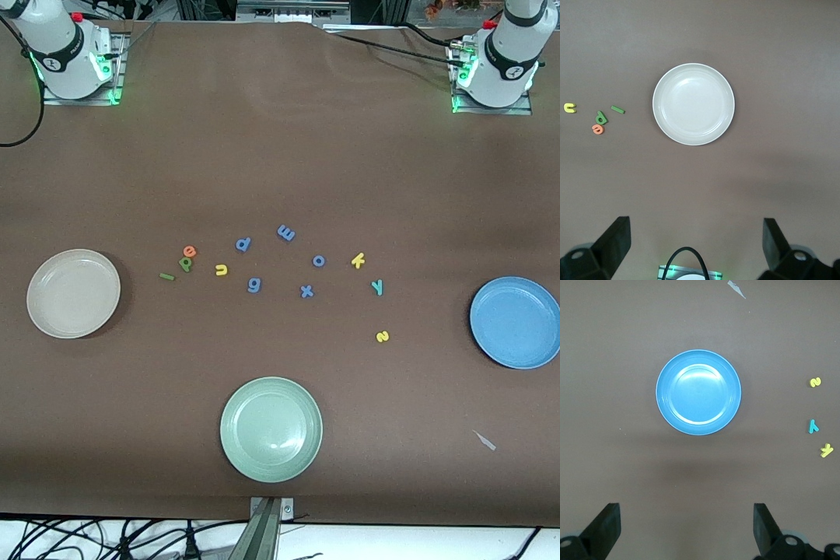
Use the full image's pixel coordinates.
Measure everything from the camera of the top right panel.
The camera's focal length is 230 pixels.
(1) Edge to edge, how wide is the beige plate near (693, 104)?
Solution: 200 millimeters
